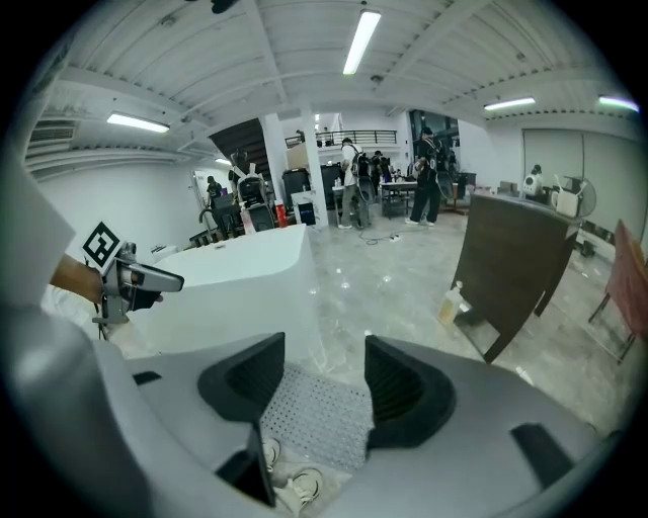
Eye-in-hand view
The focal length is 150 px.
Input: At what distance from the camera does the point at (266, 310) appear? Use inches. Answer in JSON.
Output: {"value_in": 22.8}
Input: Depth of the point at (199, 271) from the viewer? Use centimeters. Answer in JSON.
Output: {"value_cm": 62.3}
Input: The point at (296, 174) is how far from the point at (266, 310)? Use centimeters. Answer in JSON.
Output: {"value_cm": 319.8}
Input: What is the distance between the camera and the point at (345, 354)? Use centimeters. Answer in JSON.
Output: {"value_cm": 75.8}
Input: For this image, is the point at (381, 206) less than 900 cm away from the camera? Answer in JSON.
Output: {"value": true}
